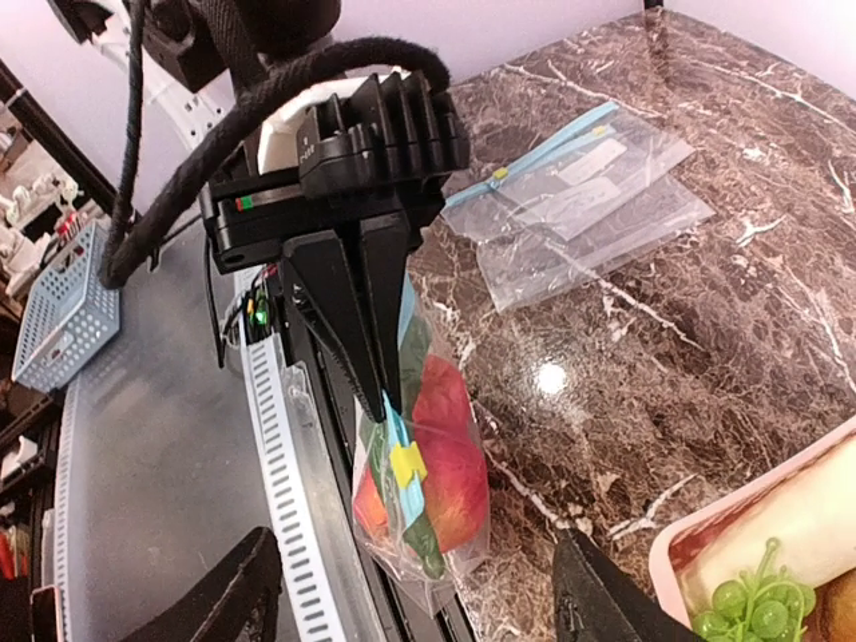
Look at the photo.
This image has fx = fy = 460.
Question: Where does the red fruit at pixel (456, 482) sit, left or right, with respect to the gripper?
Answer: Right

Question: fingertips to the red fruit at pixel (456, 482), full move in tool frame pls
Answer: Right 1.9 cm, down 7.2 cm and forward 9.5 cm

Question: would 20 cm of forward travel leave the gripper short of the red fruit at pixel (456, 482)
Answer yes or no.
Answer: No

